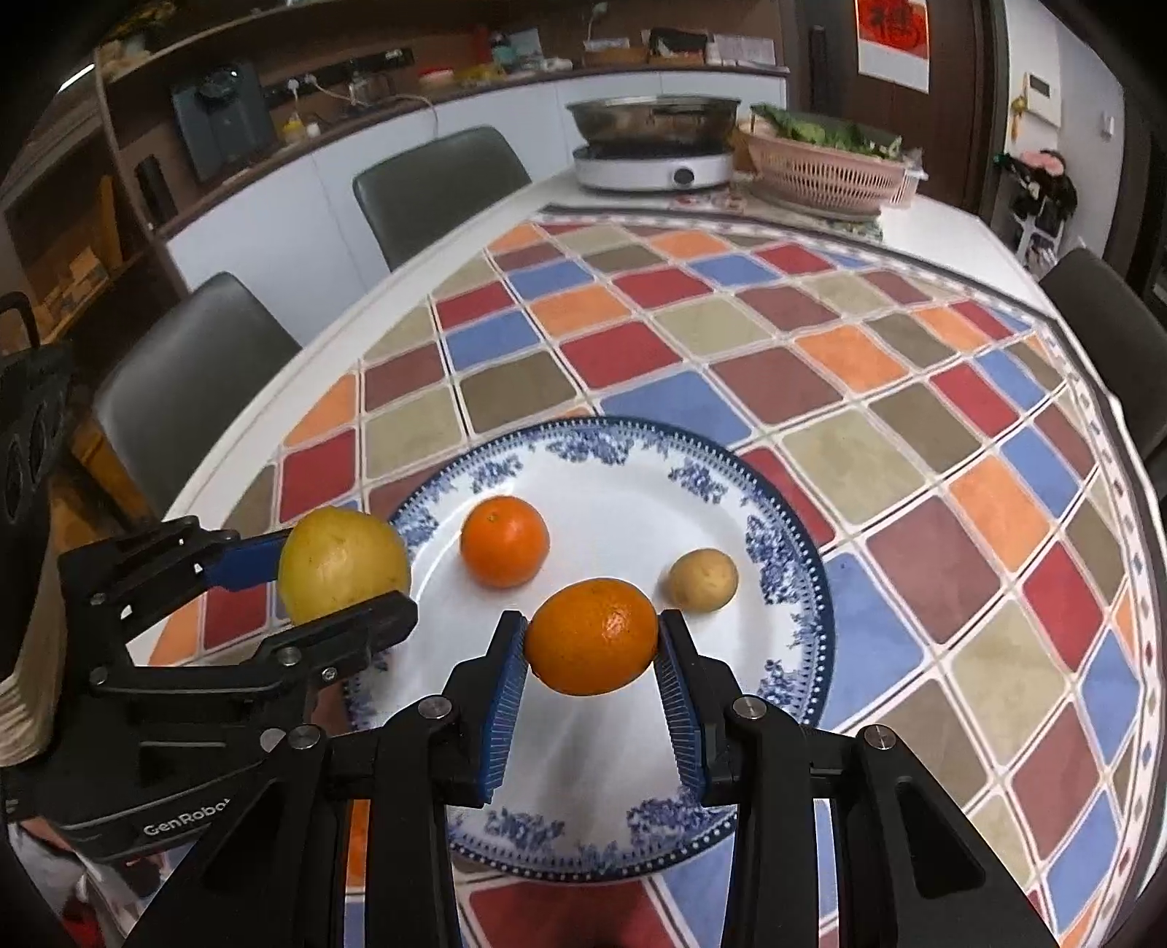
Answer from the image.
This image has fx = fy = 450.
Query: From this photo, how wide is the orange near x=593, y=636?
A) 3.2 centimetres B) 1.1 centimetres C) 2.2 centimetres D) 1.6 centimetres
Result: A
